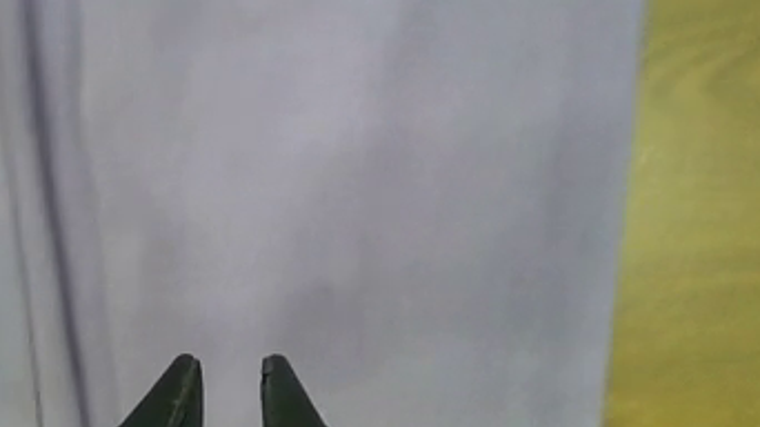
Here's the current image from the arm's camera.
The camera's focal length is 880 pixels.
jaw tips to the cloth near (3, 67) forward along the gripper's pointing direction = 5.9 cm
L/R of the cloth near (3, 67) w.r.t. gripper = Left
